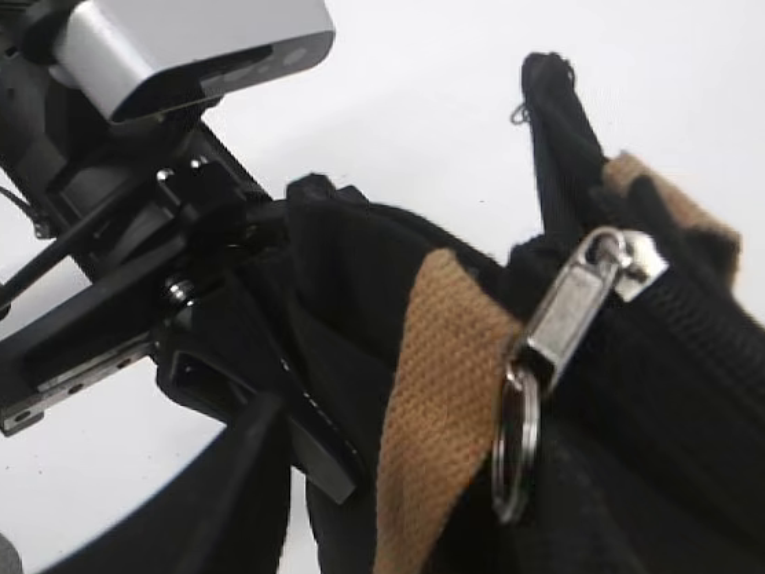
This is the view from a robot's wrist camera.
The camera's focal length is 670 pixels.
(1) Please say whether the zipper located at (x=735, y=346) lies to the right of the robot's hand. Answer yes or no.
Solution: yes
